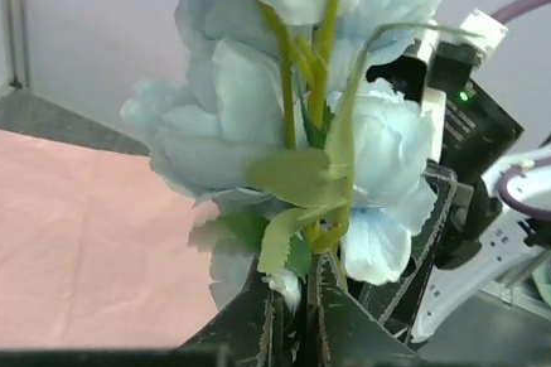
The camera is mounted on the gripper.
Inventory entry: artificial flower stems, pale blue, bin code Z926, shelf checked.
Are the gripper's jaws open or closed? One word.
Closed
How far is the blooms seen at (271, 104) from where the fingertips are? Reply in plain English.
Straight-line range from the fingertips to the blooms seen at (271, 104): 1.8 inches.
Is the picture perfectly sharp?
No, it's somewhat soft and blurry
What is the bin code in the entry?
Z926
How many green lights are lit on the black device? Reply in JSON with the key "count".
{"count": 1}
